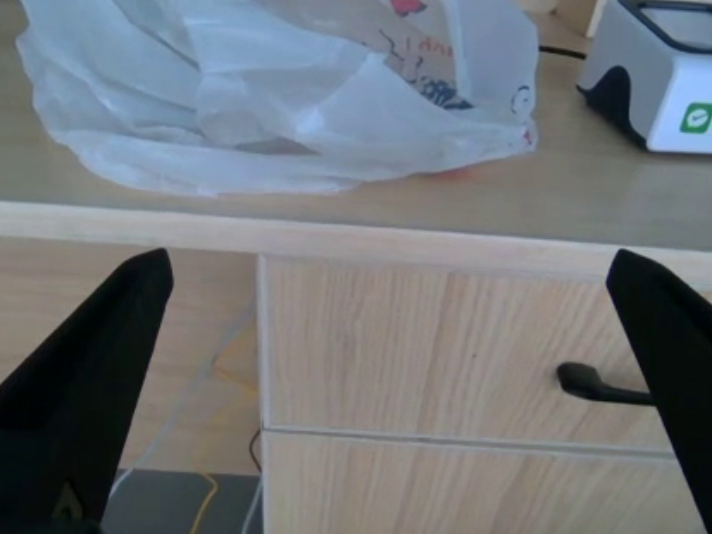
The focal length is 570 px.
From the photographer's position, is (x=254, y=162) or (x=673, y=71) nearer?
(x=254, y=162)

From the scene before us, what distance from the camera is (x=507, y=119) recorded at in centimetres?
23.3

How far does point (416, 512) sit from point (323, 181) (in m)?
0.252

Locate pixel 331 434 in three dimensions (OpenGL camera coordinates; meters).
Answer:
(-0.016, -0.104, -0.342)

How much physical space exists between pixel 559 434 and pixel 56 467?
319 millimetres

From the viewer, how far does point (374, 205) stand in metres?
0.267

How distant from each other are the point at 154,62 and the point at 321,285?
0.125 metres

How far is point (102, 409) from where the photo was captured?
3.51 inches

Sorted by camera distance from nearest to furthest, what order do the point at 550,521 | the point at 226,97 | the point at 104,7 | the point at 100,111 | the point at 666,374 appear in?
the point at 666,374, the point at 226,97, the point at 104,7, the point at 100,111, the point at 550,521

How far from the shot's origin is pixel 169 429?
1057mm

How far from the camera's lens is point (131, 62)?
25.6 centimetres

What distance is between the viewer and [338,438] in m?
0.344

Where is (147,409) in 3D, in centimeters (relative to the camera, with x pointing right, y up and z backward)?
(-38.9, -26.4, -102.2)

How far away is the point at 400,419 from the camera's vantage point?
332 millimetres

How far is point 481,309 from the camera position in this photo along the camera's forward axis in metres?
0.283

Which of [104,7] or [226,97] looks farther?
[104,7]

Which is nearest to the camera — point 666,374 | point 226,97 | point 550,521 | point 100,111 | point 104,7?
point 666,374

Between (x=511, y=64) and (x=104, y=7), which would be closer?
(x=104, y=7)

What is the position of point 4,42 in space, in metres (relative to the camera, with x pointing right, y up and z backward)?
(-0.270, 0.172, -0.431)

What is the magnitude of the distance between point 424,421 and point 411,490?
0.237ft

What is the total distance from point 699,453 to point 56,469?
100mm

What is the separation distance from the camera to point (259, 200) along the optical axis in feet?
0.857

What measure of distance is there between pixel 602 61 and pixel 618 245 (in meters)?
0.193
